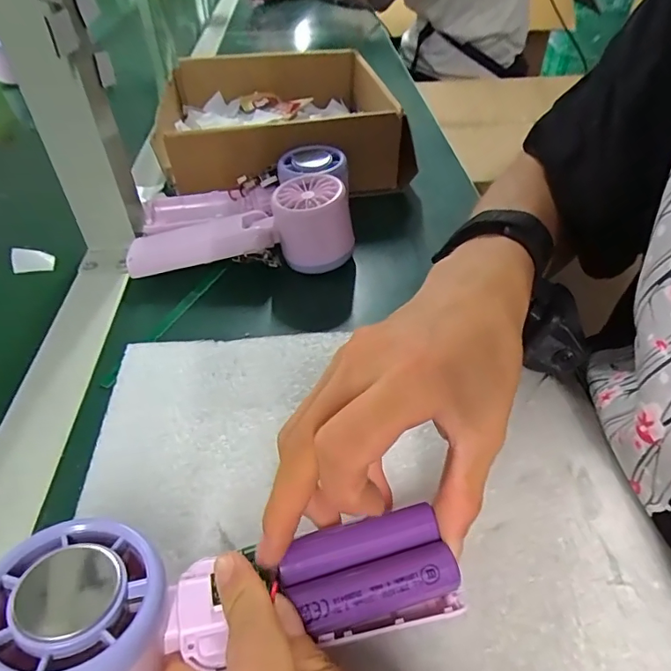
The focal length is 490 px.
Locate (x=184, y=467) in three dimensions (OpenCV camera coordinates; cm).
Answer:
(-7.6, 6.6, 24.9)

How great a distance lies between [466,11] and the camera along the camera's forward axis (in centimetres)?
105.6

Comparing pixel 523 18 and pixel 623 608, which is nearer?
pixel 623 608

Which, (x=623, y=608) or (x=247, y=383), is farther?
(x=247, y=383)

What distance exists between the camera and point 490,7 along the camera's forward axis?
41.49 inches

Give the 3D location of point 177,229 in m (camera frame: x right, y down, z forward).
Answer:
(-0.120, -0.080, 0.374)

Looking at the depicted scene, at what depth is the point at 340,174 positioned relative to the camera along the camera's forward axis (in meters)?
0.39

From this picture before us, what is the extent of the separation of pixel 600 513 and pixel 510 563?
0.05 meters

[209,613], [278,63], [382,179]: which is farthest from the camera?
[278,63]

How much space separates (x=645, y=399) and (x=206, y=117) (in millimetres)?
472

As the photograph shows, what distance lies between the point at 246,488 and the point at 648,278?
205 millimetres

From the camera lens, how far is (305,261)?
0.36 metres

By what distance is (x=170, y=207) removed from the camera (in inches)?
15.92

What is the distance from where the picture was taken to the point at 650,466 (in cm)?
20.4

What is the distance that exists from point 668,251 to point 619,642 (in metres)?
0.15

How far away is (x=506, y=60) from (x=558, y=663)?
4.195ft

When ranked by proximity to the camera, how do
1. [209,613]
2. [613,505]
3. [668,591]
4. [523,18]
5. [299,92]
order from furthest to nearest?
[523,18] → [299,92] → [613,505] → [668,591] → [209,613]

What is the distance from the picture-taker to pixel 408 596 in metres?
0.18

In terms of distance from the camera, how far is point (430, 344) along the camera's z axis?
17.6 cm

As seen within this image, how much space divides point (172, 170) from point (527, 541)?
1.218 ft

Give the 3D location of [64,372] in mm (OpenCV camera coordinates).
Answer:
(-166, 23, 302)

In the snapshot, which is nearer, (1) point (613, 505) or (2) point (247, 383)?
(1) point (613, 505)

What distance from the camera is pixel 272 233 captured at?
1.189ft
